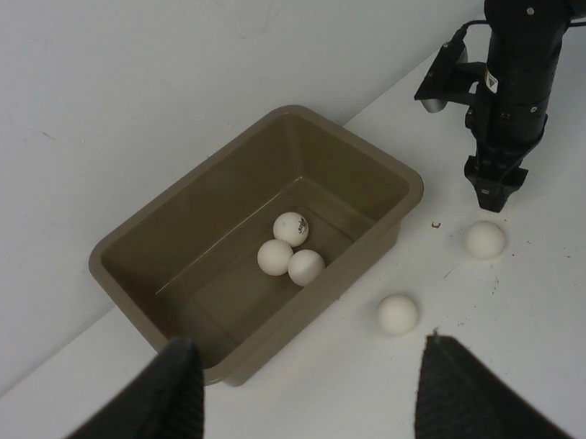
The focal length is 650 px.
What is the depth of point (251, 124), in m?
0.754
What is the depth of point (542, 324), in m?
0.618
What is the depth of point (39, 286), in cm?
66.9
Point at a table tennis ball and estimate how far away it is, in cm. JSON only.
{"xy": [290, 224], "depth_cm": 71.2}
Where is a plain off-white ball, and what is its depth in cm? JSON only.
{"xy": [486, 241], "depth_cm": 65.5}
